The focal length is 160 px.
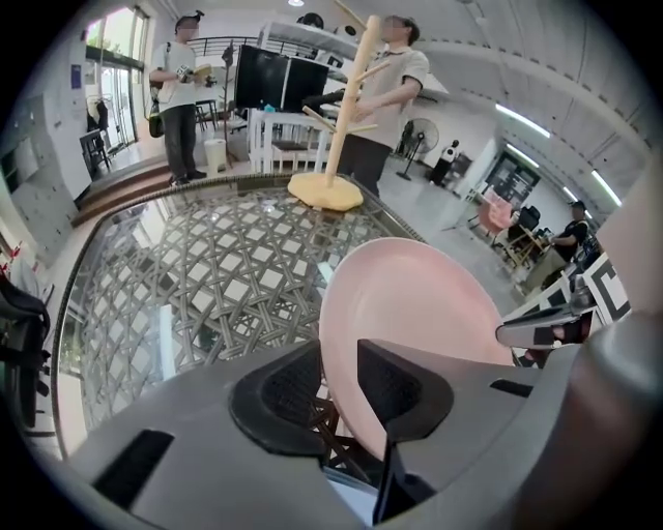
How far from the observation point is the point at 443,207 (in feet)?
8.882

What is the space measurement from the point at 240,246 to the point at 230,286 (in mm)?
60

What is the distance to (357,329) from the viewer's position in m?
0.131

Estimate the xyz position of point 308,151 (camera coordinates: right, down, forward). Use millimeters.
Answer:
(-318, -1231, 1487)

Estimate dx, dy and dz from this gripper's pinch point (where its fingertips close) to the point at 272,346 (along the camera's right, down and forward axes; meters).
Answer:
(-0.067, 0.023, 0.019)

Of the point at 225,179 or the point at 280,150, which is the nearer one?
the point at 225,179

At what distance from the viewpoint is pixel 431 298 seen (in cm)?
16.7

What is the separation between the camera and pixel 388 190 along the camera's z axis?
91.58 inches

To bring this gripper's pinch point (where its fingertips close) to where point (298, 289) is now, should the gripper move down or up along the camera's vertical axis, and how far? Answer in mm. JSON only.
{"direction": "up", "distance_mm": 24}

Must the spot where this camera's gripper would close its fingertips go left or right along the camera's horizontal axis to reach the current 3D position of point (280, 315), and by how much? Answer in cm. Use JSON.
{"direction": "left", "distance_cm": 6.6}

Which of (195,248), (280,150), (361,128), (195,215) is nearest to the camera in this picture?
(195,248)

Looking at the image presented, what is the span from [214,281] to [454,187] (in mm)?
5922

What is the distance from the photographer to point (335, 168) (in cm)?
27.3

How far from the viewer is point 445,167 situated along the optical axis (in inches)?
145.31

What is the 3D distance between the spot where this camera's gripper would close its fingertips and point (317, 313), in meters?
0.059

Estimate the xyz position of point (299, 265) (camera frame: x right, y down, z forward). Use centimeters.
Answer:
(-4.7, 0.2, 19.4)

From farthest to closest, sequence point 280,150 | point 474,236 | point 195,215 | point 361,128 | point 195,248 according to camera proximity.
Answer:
point 474,236 → point 280,150 → point 361,128 → point 195,215 → point 195,248

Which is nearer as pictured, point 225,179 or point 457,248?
point 225,179

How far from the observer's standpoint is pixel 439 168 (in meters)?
3.776

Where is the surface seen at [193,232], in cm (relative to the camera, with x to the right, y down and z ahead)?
(-20.8, -4.6, 17.8)

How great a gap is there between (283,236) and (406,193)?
9.565ft

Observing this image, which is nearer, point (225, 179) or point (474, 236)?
point (225, 179)

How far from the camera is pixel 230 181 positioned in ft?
0.862

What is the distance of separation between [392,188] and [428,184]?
80.36 inches

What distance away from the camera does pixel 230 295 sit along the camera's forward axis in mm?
146

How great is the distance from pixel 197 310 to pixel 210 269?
51mm

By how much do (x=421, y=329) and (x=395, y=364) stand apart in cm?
10.1
